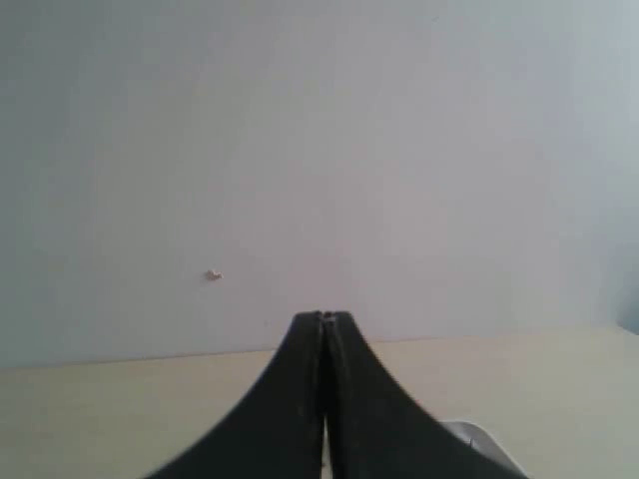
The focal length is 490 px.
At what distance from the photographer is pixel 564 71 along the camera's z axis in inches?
31.09

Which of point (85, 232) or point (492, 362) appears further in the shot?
point (492, 362)

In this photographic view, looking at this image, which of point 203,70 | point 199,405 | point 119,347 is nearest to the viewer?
point 199,405

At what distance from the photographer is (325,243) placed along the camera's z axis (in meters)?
0.768

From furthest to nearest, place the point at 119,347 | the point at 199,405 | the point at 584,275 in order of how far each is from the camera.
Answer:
1. the point at 584,275
2. the point at 119,347
3. the point at 199,405

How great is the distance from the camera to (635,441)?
636mm

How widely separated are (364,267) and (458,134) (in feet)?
0.848

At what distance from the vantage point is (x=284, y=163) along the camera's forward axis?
2.353 ft

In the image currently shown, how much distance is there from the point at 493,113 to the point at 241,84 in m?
0.397

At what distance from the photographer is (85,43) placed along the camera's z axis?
0.613 meters

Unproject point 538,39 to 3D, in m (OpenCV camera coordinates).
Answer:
(0.340, -0.273, 0.763)

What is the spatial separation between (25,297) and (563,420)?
74.6 cm

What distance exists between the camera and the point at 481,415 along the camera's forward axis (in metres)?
0.656

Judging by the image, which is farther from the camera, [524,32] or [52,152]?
[524,32]

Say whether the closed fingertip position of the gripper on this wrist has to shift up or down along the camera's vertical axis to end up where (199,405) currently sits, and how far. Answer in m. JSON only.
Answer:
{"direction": "down", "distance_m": 0.200}

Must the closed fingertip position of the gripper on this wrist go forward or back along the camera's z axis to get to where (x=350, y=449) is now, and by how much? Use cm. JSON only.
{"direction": "back", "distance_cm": 5.5}

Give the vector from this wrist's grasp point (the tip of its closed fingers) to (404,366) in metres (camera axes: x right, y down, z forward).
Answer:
(0.134, 0.201, 0.647)

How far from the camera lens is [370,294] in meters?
0.814

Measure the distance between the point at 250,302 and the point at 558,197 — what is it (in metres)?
0.554

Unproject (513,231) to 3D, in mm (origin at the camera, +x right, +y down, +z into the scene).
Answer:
(338, 24, 851)

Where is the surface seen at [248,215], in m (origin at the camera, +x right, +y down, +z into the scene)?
(-0.103, -0.003, 0.724)

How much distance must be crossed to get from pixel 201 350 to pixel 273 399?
72.3 centimetres

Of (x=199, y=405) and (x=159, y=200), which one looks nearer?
(x=199, y=405)

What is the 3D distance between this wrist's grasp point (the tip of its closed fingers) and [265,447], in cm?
5.5

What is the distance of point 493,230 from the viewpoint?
840 mm

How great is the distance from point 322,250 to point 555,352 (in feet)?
1.543

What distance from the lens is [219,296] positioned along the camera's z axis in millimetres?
745
